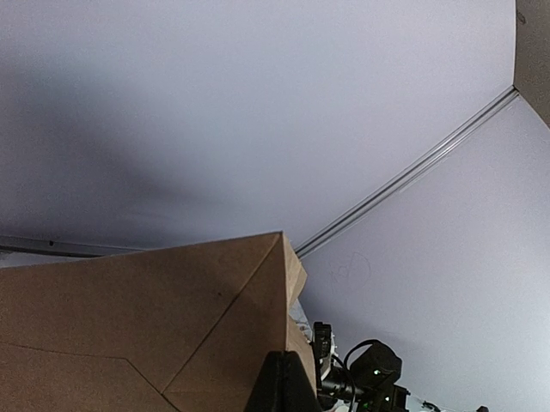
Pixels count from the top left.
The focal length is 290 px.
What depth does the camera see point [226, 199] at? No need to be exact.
589 mm
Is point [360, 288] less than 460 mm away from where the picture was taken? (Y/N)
N
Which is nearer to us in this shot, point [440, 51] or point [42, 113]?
point [42, 113]
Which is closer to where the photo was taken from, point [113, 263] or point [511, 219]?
point [113, 263]
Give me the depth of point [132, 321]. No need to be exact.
122 mm
